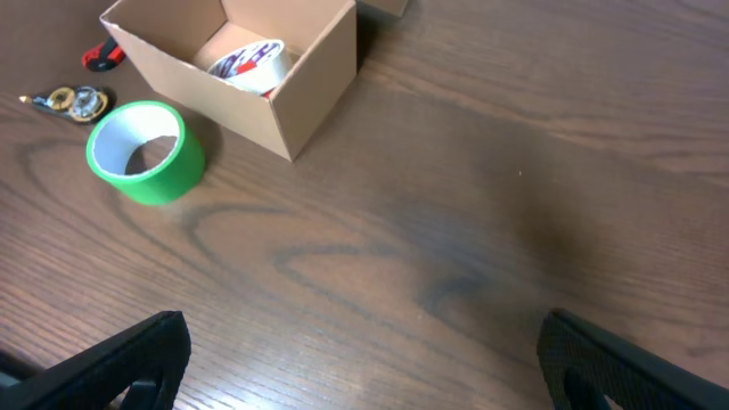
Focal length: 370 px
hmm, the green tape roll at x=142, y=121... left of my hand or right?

left

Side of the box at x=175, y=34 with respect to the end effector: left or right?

left

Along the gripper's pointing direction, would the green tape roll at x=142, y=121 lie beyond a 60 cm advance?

nope

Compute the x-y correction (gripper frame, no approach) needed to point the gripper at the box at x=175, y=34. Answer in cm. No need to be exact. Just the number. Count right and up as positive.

(-20, 7)

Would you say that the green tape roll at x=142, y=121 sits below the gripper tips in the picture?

nope

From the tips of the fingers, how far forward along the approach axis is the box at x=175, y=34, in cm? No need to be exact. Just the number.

37

